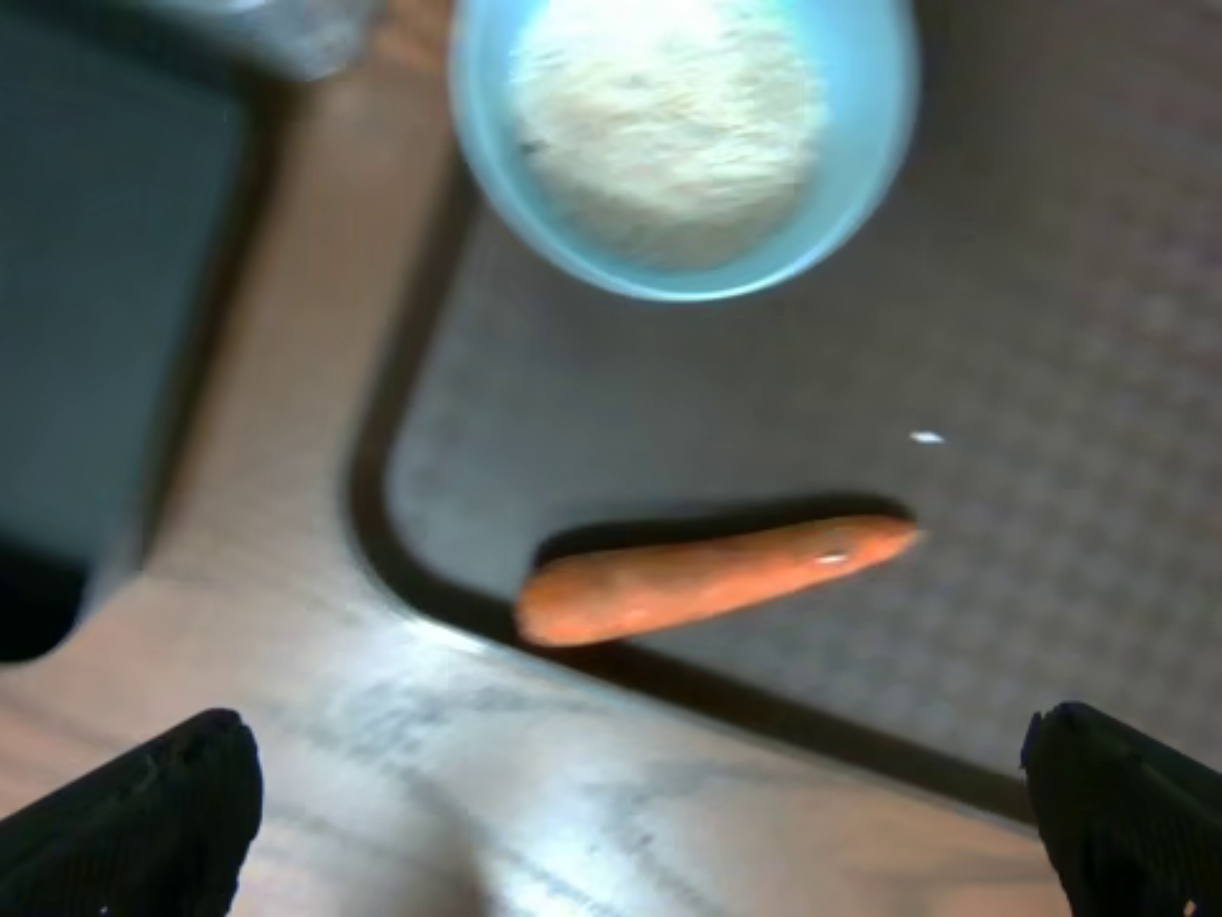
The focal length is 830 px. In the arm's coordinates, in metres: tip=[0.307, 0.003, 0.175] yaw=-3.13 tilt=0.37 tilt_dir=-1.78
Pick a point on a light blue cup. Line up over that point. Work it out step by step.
Light blue cup: pixel (866, 64)
Spot straight below the gripper: (586, 510)
Offset right in the image ≈ 0.078 m
Offset up in the image ≈ 0.133 m
Image right, in the arm's axes = (cos(yaw), sin(yaw)) = (cos(-3.13), sin(-3.13)) = (-1.000, -0.012)
Image up, in the arm's axes = (-sin(yaw), cos(yaw)) = (0.012, -1.000)
Move = offset right × image right + offset up × image up = 0.078 × (-1.000, -0.012) + 0.133 × (0.012, -1.000) = (-0.076, -0.134) m
New position = tip + move = (0.307, 0.003) + (-0.076, -0.134) = (0.231, -0.131) m
Length of the move = √((-0.076)² + (-0.134)²) = 0.154 m
Already lined up (within 0.02 m)? 0.154 ≥ 0.02, so no
